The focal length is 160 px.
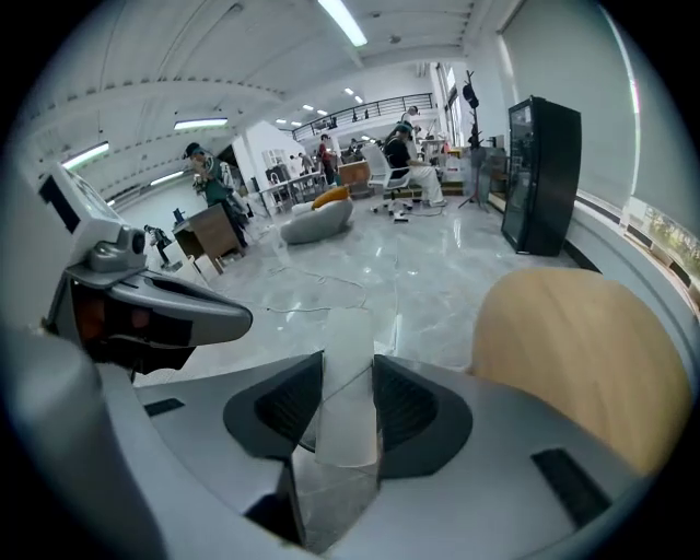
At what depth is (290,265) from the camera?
4.615 feet

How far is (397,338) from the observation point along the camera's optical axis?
0.649 meters

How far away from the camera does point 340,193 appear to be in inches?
59.12

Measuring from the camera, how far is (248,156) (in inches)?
139.19

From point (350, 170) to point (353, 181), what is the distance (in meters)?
0.231

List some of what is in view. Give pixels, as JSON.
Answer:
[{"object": "translucent trash", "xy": [348, 361]}]

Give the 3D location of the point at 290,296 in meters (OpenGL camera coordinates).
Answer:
(-0.392, -0.137, -1.030)

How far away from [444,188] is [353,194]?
6.006 feet

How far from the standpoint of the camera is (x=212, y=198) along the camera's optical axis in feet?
5.272

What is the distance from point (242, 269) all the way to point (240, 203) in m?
1.227

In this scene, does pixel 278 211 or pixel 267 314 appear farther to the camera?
pixel 278 211

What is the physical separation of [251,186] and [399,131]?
15.281 ft

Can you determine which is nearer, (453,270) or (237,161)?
(453,270)

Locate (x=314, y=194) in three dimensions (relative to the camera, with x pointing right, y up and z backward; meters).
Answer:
(-0.897, 2.014, -3.773)

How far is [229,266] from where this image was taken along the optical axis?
1.800 metres

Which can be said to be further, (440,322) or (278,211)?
(278,211)

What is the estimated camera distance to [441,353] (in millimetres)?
547

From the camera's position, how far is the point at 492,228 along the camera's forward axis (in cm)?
124.8
